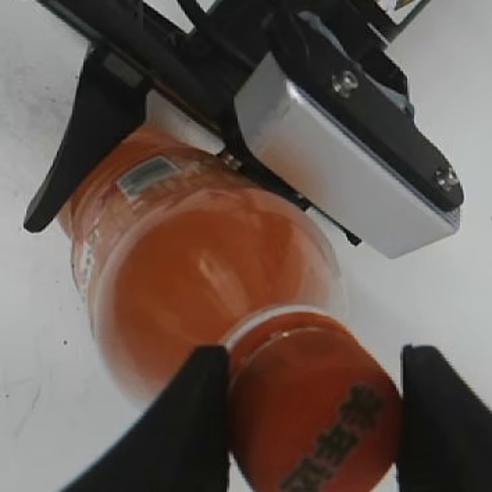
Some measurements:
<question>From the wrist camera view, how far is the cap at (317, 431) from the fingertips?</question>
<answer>1.5 cm</answer>
